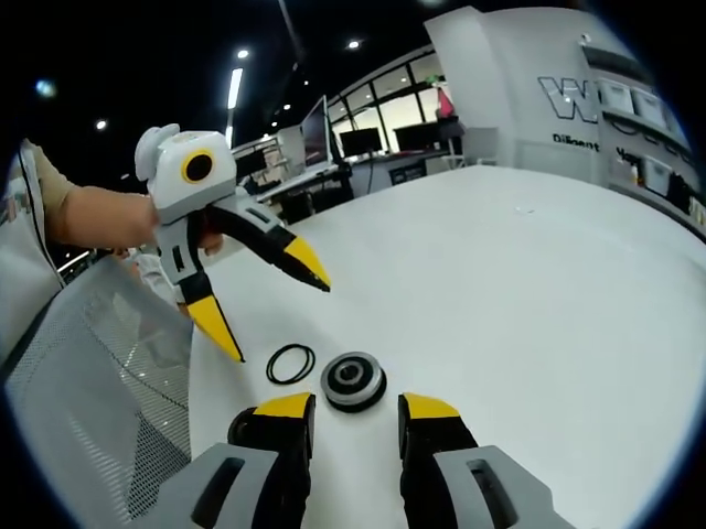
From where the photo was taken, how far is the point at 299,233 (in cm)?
51.3

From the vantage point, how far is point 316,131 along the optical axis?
0.672 meters

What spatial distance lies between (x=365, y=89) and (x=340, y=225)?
4.194 meters

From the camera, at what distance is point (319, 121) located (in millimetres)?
619

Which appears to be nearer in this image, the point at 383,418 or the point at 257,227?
the point at 383,418

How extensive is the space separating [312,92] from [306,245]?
15.062ft

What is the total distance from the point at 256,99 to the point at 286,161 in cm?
136.2

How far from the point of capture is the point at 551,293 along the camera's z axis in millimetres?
174

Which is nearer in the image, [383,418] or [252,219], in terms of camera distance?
[383,418]

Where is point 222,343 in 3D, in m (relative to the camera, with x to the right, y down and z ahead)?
(-0.085, 0.041, 0.126)

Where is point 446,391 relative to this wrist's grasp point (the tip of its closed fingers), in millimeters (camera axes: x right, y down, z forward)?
(57, 15, 10)

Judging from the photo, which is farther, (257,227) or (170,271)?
(257,227)

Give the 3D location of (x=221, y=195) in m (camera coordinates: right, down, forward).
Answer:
(-0.117, -0.072, 0.168)

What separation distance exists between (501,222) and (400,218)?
0.624 feet

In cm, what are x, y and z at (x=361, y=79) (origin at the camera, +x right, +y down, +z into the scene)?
(9.0, -342.7, 292.8)

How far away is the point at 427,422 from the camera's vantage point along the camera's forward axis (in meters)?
0.071

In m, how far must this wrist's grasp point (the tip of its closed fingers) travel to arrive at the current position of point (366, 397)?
0.014

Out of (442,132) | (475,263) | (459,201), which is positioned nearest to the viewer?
(475,263)

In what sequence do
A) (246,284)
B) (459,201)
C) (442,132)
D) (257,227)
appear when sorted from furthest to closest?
1. (442,132)
2. (459,201)
3. (246,284)
4. (257,227)

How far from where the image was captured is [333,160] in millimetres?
653

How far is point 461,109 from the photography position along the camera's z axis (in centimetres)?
170.5

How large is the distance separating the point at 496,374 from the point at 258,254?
0.694 ft

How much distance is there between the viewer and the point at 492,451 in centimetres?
4.5

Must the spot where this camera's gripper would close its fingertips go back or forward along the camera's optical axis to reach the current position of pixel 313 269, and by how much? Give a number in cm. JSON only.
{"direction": "forward", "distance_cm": 5.0}

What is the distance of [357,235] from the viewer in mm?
411

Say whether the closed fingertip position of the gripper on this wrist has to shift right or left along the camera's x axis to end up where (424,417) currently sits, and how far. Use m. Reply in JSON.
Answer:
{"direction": "right", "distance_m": 0.022}

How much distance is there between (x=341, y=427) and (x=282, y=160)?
178.06 inches
